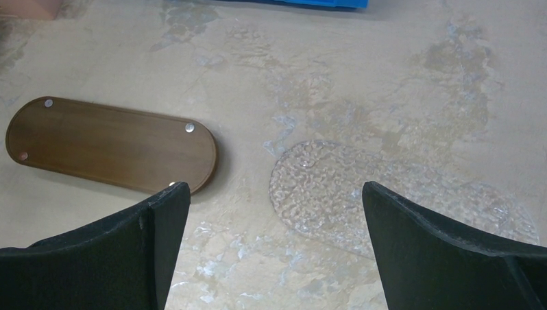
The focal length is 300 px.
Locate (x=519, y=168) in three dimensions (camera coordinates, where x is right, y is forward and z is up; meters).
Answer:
(0.279, 0.329, -0.015)

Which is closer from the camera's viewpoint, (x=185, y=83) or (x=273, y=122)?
(x=273, y=122)

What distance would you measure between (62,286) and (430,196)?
35.4 centimetres

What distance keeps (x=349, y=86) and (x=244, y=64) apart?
0.15 meters

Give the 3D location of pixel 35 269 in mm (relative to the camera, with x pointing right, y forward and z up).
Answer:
(-45, 56, -22)

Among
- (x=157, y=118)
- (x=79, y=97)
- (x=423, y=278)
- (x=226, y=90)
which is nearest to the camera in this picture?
(x=423, y=278)

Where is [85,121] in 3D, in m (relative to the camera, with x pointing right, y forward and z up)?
(-0.253, 0.401, 0.046)

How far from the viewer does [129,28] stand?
46.8 cm

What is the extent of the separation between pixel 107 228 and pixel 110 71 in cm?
43.7

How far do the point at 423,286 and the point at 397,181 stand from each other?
10.93 inches

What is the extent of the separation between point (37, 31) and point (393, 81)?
0.57 metres

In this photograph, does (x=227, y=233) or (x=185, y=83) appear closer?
(x=227, y=233)

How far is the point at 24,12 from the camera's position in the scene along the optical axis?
1.600ft

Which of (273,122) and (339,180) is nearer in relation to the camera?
(339,180)

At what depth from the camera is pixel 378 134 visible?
364 mm

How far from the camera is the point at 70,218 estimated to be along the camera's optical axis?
395 mm

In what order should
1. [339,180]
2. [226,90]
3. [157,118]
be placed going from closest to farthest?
[339,180] < [157,118] < [226,90]

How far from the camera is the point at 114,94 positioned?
0.44 meters

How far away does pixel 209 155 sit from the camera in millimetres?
360

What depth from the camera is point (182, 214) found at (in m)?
0.14

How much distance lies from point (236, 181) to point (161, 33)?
0.26m

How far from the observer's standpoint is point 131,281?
0.09m

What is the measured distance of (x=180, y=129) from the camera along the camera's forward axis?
0.38 meters
